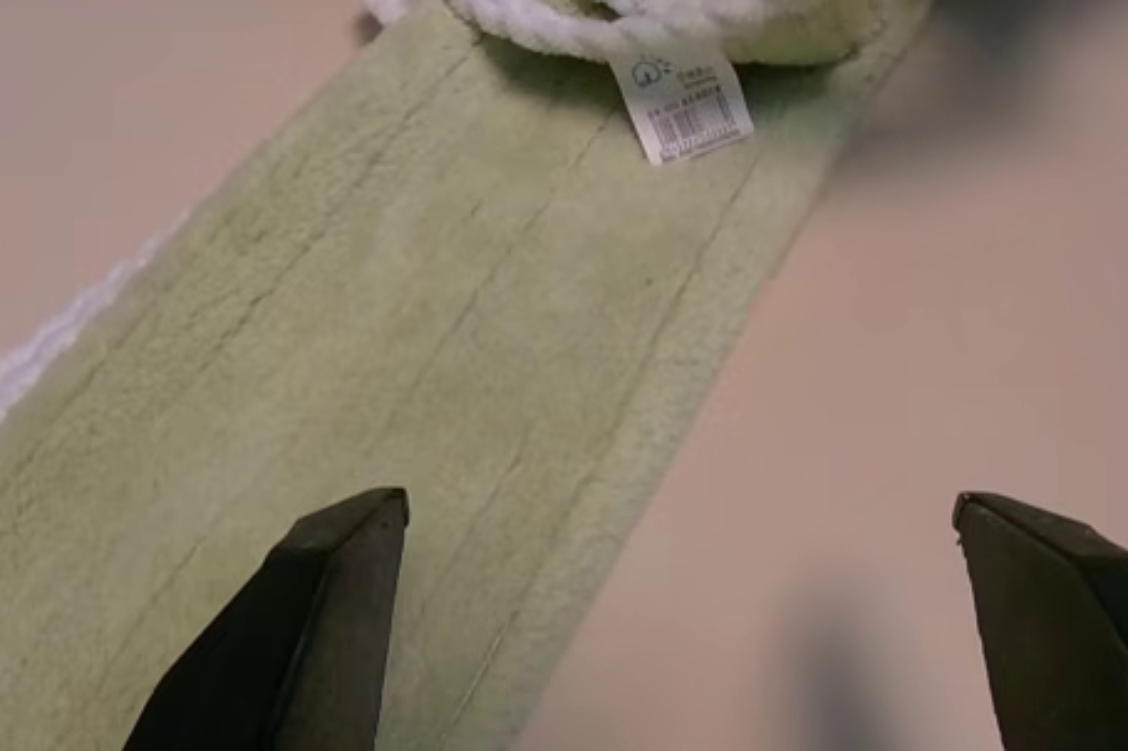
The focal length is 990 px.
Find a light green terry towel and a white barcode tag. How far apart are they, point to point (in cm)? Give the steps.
Light green terry towel: pixel (449, 298), depth ≈ 18.6 cm
White barcode tag: pixel (680, 92), depth ≈ 21.4 cm
Gap across the image ≈ 6.7 cm
Depth gap = 21.4 - 18.6 = 2.8 cm
Straight-line distance = √(gap across the image² + depth gap²) = √(6.7² + 2.8²) = 7.3 cm
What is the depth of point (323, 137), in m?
0.212
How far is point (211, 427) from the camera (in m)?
0.169
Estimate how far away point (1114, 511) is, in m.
0.166
